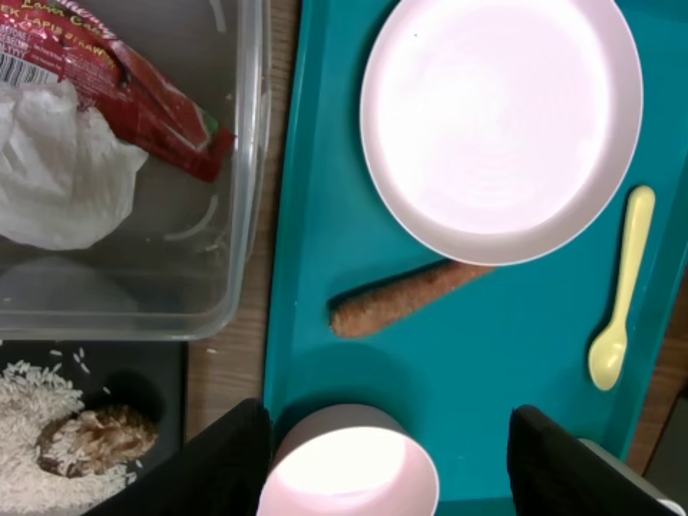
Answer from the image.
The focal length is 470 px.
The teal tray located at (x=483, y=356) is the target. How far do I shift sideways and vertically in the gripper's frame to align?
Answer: Right: 0.070 meters, down: 0.147 meters.
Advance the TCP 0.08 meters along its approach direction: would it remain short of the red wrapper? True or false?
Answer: True.
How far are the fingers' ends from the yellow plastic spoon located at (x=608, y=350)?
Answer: Roughly 0.320 meters.
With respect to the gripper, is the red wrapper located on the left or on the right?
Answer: Left.
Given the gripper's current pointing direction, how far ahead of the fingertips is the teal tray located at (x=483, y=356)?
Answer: Roughly 0.212 meters.
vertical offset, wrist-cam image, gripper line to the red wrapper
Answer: Up: 0.068 meters.
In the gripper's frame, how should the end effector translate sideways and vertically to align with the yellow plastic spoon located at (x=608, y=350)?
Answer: Right: 0.170 meters, down: 0.152 meters.
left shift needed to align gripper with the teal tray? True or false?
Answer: False.
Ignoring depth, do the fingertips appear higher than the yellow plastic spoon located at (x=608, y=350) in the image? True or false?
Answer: False.
